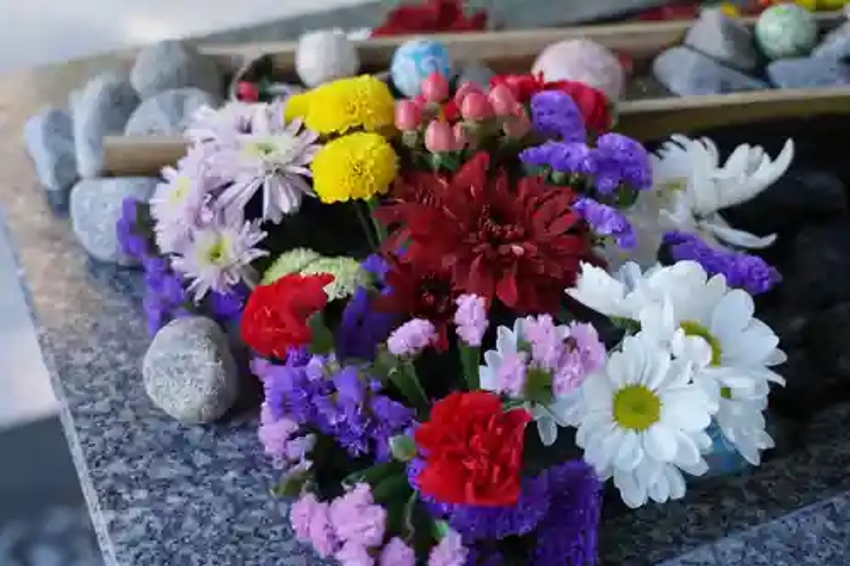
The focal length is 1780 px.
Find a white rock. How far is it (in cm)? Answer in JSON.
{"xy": [191, 371], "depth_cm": 81.6}
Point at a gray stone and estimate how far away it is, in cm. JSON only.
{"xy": [699, 73], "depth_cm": 98.7}
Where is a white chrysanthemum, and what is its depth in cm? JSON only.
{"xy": [702, 194], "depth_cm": 84.7}
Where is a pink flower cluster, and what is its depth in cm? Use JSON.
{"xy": [349, 529], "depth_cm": 71.1}
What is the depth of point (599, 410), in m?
0.717
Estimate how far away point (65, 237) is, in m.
0.962
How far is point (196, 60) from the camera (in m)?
1.001
